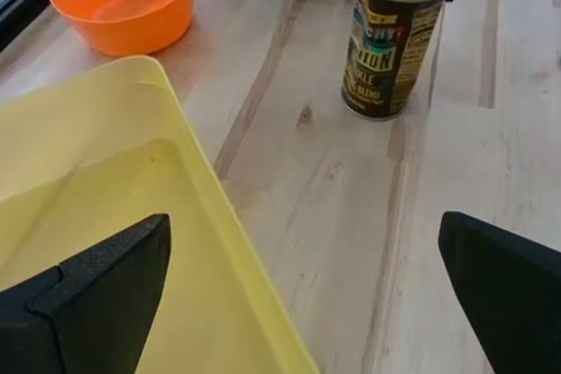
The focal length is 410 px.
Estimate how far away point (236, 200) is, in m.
0.26
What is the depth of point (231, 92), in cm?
31.3
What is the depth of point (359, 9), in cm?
23.6
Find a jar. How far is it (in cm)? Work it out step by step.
Location: (389, 34)
Edge pixels: (353, 20), (433, 33)
Span in pixels = sqrt((433 - 353)^2 + (33 - 20)^2) = 81 px
True span ≈ 4.6 cm
Depth = focal length * true span / span in pixels = 410 * 4.6 / 81 = 23.3 cm
